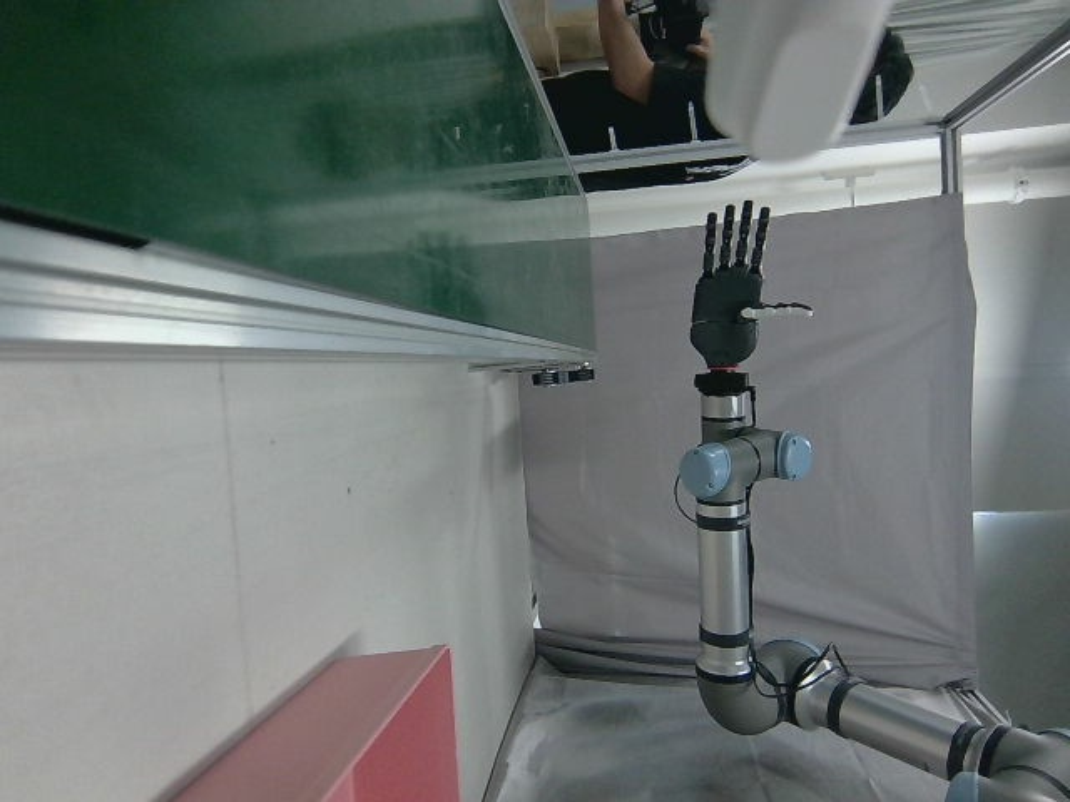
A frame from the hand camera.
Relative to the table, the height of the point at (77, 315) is 0.201 m.
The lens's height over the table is 0.303 m.
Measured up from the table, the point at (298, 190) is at 0.205 m.
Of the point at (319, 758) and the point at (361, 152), the point at (361, 152) is higher.
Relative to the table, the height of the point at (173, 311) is 0.202 m.
